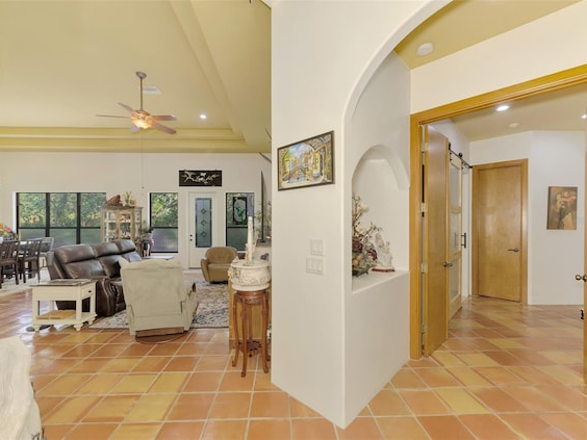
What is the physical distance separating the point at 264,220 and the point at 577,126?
573 centimetres

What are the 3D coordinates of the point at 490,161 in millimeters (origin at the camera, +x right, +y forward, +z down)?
(3442, 5149, -1022)

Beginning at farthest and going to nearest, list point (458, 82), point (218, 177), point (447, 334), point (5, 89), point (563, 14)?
point (218, 177)
point (5, 89)
point (447, 334)
point (458, 82)
point (563, 14)

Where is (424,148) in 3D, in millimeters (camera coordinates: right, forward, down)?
(1299, 2908, -719)

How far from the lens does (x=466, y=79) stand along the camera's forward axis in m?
2.62

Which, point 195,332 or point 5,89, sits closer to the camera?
point 195,332

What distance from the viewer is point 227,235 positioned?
802 centimetres

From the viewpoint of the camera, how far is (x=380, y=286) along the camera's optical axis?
7.66 ft

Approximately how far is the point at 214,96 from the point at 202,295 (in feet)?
12.0

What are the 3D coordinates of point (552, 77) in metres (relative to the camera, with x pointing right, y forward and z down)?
(1.88, 2.17, -1.04)

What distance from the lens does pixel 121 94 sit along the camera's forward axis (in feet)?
16.4

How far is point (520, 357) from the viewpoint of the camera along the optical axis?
2.97 metres

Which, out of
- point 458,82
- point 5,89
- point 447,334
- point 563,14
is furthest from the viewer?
point 5,89

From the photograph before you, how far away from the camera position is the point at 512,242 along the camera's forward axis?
16.4 ft

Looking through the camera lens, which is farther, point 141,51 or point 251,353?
point 141,51

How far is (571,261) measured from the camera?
4733 mm

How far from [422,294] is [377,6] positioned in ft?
7.98

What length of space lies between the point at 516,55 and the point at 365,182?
4.97ft

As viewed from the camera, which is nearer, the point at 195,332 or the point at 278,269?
the point at 278,269

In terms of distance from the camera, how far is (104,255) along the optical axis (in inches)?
189

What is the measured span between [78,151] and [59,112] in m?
1.80

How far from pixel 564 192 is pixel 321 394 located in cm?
524

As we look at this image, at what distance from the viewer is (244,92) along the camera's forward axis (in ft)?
13.6
